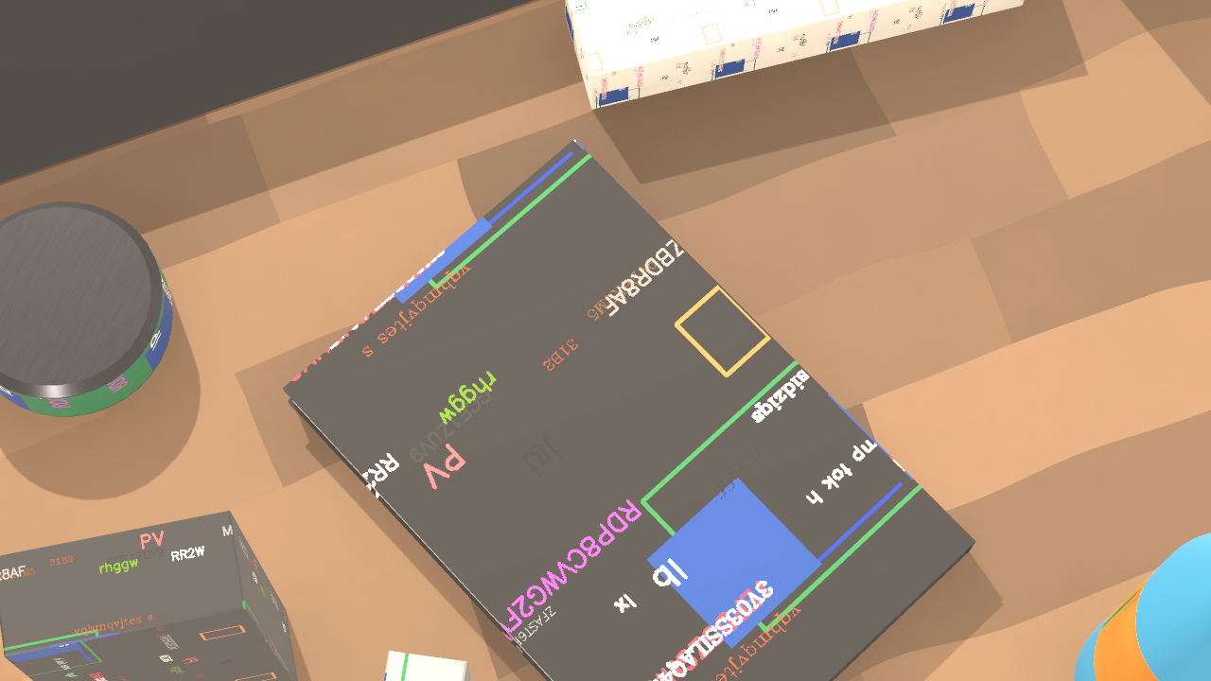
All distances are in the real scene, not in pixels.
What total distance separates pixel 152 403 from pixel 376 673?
0.148 metres

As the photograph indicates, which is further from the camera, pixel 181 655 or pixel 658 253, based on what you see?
pixel 658 253

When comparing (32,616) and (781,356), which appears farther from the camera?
(781,356)

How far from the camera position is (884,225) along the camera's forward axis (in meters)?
1.047

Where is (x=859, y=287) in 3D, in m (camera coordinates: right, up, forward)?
(0.108, 0.023, 1.039)

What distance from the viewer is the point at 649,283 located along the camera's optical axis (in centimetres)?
101.8

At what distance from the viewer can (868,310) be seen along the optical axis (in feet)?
3.397

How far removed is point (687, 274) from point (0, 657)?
86.7cm

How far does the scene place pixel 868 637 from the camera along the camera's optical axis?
973 mm

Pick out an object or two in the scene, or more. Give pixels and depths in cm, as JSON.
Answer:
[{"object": "book", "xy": [623, 452], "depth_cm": 99.6}]

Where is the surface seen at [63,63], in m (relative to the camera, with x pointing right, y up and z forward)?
(-0.276, 0.141, 1.251)

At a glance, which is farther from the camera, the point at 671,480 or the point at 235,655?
the point at 671,480

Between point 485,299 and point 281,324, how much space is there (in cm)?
8.9

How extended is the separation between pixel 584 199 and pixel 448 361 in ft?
0.297

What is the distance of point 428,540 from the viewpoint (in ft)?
3.228

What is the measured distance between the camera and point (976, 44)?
107.4 cm

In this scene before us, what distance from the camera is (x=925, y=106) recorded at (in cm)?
106.5

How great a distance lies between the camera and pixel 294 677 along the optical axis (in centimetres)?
97.0
